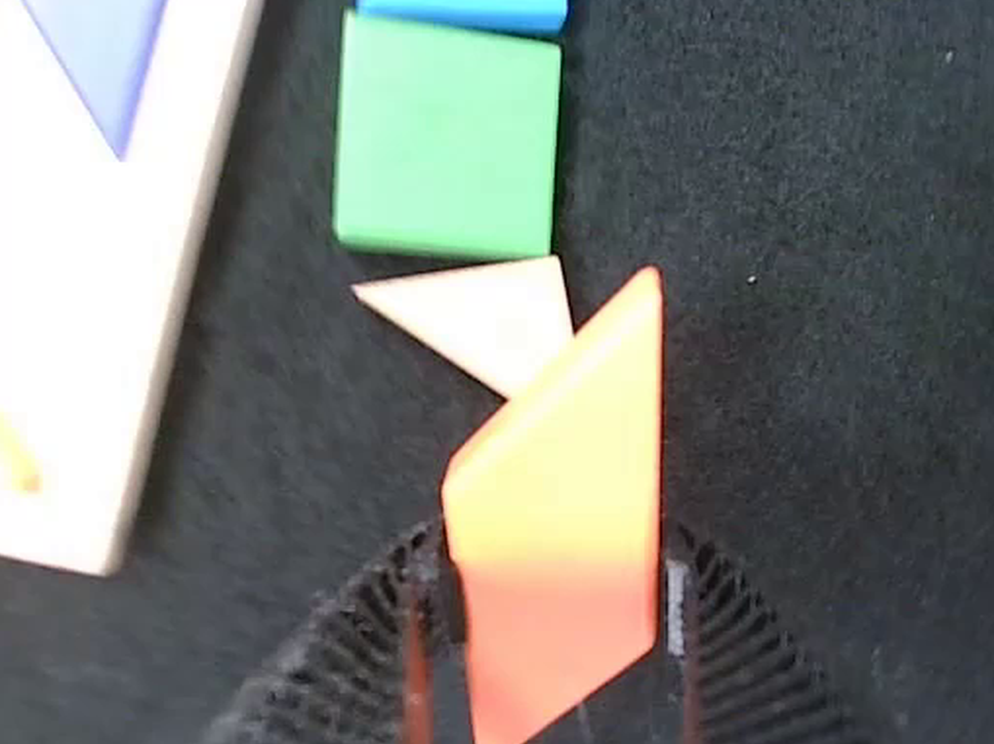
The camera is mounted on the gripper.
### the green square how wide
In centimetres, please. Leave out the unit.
3.6

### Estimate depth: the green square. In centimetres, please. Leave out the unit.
15.2

